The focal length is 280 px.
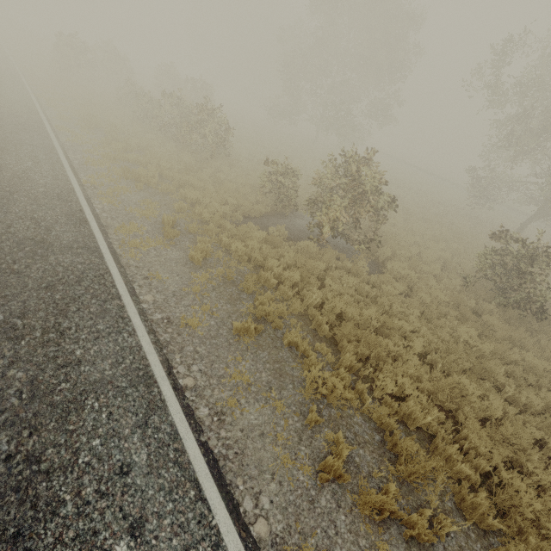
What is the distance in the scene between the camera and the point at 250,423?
4.64 metres

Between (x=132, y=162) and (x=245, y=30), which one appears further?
(x=245, y=30)

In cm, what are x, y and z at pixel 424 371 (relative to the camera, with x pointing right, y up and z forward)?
(352, -227, 652)

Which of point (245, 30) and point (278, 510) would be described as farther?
point (245, 30)

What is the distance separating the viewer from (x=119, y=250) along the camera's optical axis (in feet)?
24.1

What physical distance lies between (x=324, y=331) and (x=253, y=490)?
3797 millimetres

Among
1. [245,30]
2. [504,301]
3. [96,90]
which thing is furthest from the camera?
[245,30]

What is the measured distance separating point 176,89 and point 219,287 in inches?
1312

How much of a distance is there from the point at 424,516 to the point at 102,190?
12.1m

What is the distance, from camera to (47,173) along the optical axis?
9336 millimetres

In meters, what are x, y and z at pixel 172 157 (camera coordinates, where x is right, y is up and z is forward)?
(-5.47, 6.25, 14.66)

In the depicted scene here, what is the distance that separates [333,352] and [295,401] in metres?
1.83

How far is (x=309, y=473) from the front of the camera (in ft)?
13.9

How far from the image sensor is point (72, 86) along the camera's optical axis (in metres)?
20.5

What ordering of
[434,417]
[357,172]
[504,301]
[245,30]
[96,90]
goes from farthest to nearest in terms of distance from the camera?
1. [245,30]
2. [96,90]
3. [504,301]
4. [357,172]
5. [434,417]

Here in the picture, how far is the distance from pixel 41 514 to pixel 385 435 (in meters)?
5.02

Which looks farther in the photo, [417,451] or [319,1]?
[319,1]

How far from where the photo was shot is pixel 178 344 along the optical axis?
5477mm

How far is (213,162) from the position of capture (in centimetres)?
1515

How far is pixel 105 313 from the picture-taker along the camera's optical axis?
5391 mm

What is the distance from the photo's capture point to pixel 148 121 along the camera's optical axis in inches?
786
